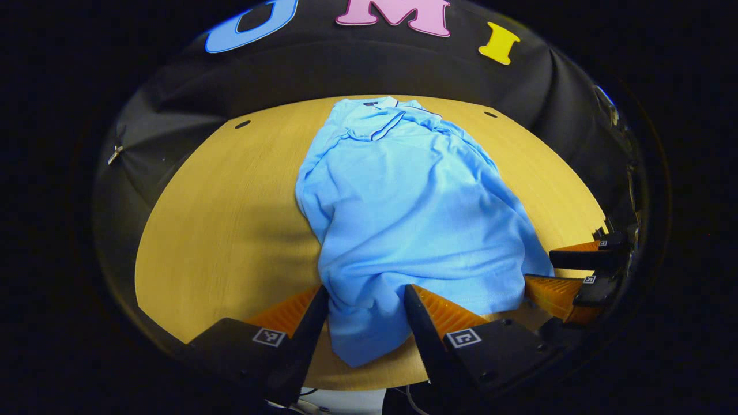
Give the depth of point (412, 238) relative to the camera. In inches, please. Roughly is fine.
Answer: 6 inches.
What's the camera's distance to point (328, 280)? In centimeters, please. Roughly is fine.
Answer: 14 centimeters or so.
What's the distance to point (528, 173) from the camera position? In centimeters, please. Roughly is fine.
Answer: 26 centimeters from the camera.
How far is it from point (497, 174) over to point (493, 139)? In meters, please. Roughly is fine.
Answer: Just about 0.19 meters.
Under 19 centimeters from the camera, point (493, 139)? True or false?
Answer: False
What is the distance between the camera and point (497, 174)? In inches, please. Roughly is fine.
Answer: I'd estimate 9 inches.
